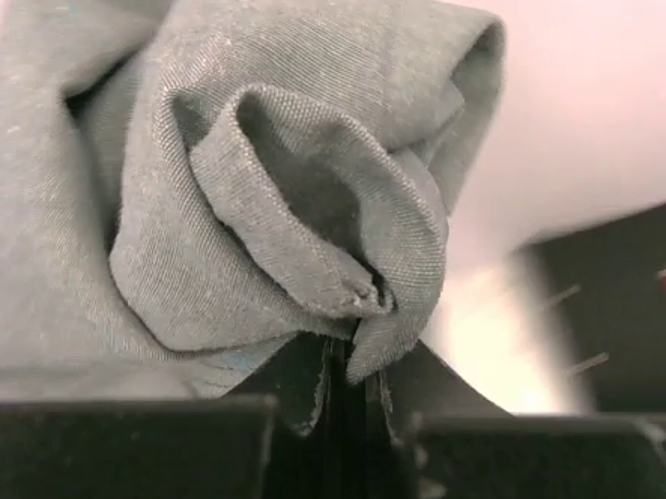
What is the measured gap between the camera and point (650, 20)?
0.390 meters

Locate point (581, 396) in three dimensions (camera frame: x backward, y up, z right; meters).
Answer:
(-0.532, -0.134, 0.227)

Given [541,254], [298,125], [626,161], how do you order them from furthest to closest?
1. [541,254]
2. [626,161]
3. [298,125]

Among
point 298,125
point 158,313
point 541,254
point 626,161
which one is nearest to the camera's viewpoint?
point 298,125

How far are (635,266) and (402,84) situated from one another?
0.536m

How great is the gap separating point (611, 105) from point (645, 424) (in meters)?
0.491

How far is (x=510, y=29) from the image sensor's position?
0.383 m

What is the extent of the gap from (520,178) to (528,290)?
0.448ft

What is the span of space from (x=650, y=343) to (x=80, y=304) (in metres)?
0.528

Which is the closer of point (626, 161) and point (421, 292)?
point (421, 292)

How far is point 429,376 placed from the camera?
0.283ft

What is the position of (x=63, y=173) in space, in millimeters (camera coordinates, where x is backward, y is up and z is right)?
(-131, 17, -59)

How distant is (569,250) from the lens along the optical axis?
0.588 m

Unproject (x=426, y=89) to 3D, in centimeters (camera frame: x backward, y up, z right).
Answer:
(-10.4, 2.9, 1.7)

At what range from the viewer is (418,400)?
0.251ft

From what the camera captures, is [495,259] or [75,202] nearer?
[75,202]

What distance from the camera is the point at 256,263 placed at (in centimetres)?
10.2

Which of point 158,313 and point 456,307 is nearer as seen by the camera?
point 158,313

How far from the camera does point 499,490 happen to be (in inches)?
1.19

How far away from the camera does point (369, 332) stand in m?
0.096

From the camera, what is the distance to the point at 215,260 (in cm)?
10.1

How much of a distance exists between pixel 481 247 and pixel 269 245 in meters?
0.546

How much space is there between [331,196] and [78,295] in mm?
59
